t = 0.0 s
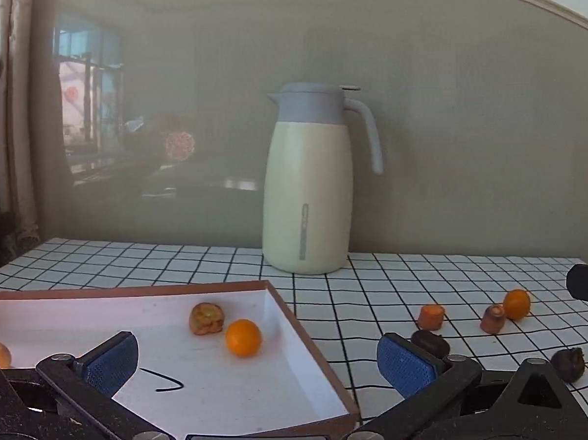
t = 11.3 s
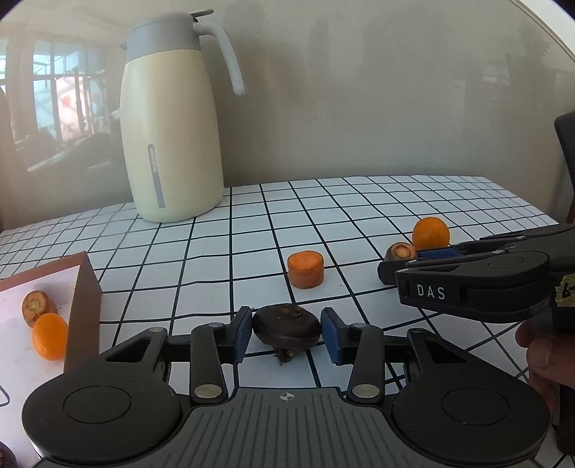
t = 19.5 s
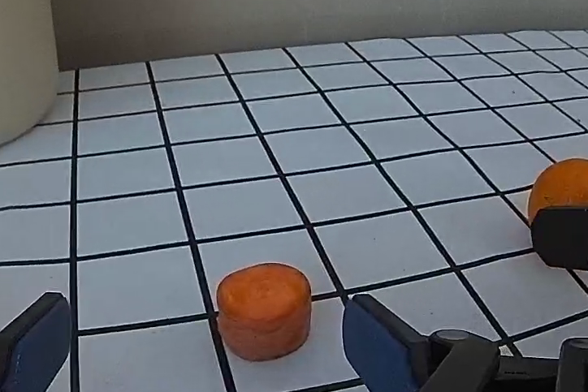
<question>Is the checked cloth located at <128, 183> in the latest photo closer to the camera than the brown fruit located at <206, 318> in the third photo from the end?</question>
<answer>Yes.</answer>
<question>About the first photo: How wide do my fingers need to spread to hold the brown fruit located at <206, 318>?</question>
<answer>Roughly 3.5 centimetres.</answer>
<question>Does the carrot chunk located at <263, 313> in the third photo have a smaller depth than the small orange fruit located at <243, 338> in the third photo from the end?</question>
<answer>Yes.</answer>
